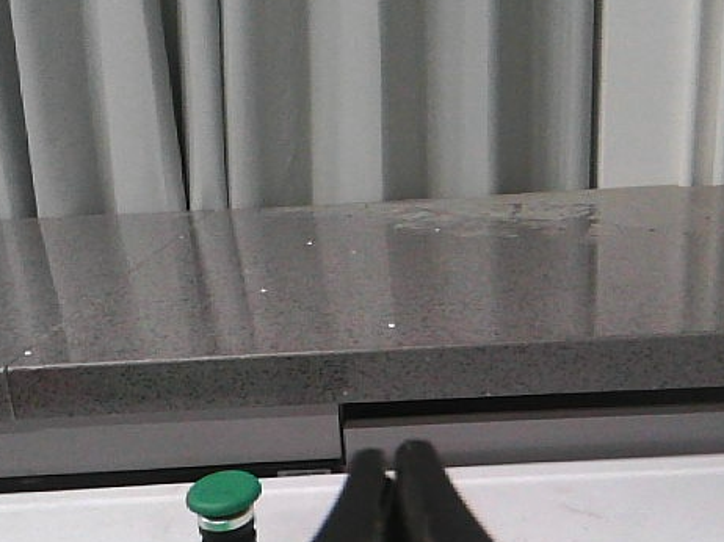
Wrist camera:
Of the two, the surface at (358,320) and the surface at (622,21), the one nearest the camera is the surface at (358,320).
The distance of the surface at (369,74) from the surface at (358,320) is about 581 mm.
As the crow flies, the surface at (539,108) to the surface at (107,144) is 627 mm.
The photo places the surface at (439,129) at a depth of 1136 mm.
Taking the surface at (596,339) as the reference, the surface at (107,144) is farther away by 613 mm.
